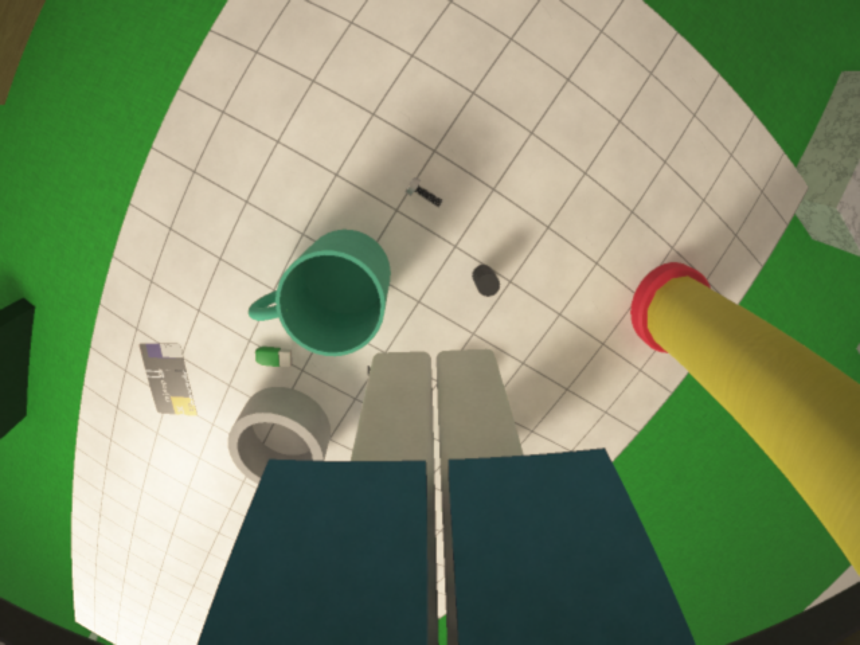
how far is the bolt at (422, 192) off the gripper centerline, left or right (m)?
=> left by 0.005 meters
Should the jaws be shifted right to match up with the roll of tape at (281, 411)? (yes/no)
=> no
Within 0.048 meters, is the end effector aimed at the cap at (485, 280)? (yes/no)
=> no
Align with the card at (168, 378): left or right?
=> left
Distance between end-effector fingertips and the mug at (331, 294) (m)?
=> 0.296 meters
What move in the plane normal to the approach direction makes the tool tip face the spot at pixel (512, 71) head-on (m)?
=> right by 0.069 meters, up by 0.115 meters
